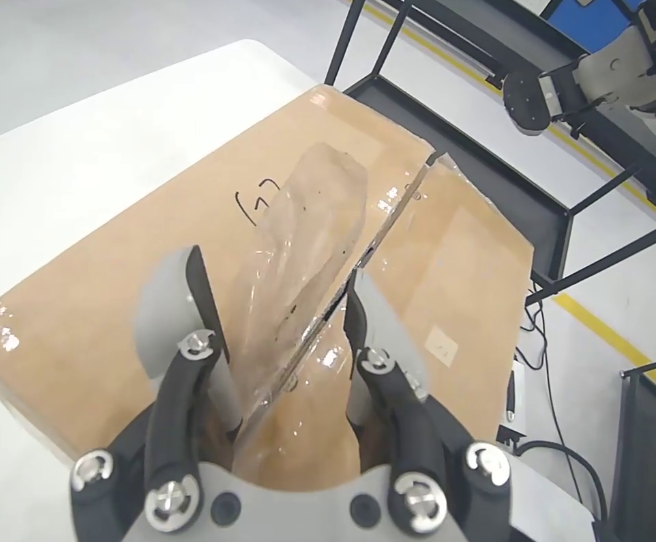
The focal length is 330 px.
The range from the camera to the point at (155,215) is 165 mm.
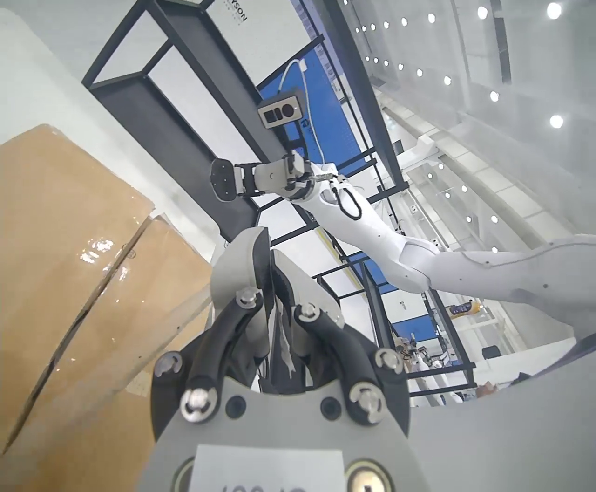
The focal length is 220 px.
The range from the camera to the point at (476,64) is 3309 mm.
